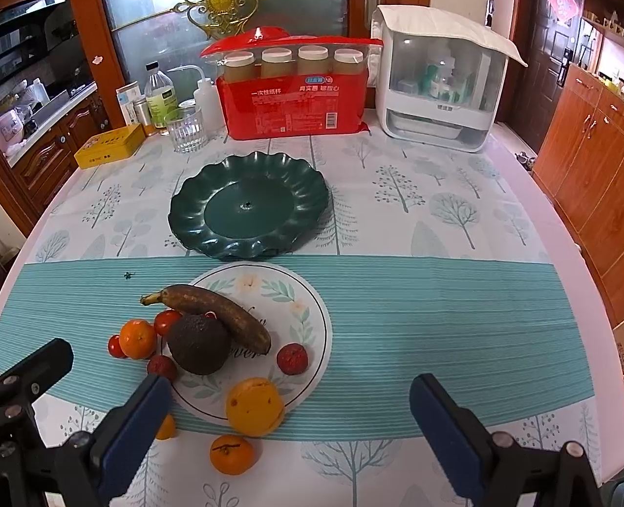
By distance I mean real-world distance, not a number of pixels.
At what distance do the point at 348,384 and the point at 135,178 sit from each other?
55.9 centimetres

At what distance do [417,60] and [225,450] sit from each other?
667 mm

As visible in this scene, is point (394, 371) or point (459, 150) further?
point (459, 150)

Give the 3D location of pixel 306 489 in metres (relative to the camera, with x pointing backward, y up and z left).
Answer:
(-0.214, -0.216, 0.001)

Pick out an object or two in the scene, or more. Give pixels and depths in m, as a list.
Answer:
- brown banana (216, 310): 0.302 m
- dark avocado (199, 344): 0.259 m
- white leaf-patterned plate (314, 315): 0.336 m
- red lychee (291, 358): 0.277 m
- empty dark green scalloped plate (250, 205): 0.448 m

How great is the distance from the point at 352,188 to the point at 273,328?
27.1 cm

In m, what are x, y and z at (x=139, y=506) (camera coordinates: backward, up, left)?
(-0.182, -0.253, 0.173)

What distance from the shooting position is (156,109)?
59.6 cm

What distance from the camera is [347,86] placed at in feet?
1.672

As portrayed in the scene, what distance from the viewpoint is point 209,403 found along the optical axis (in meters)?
0.266

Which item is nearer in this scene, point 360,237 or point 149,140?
point 360,237

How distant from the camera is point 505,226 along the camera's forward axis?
440 mm

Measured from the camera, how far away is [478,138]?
55.7 centimetres

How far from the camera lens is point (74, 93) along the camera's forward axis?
127.2 cm

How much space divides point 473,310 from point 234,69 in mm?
544

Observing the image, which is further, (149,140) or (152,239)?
(149,140)

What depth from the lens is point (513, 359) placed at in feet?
0.963

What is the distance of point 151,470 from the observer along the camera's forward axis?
21.2 cm
